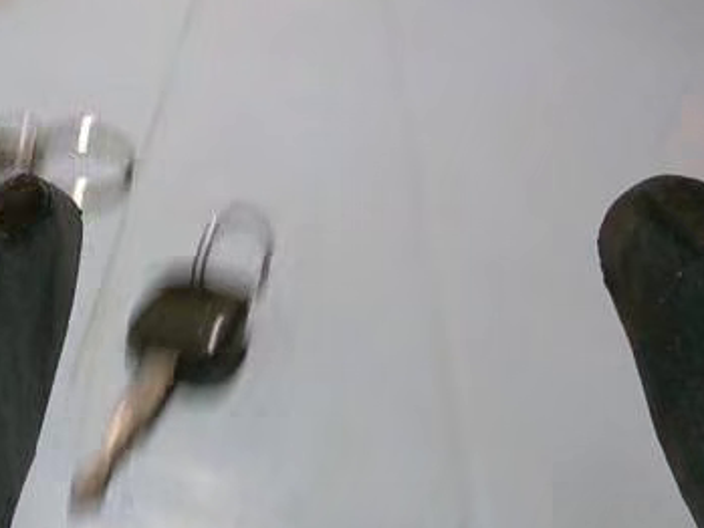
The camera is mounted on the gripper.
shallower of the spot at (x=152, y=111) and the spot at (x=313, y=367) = spot at (x=313, y=367)
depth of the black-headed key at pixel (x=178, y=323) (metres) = 0.24
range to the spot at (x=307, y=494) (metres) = 0.22
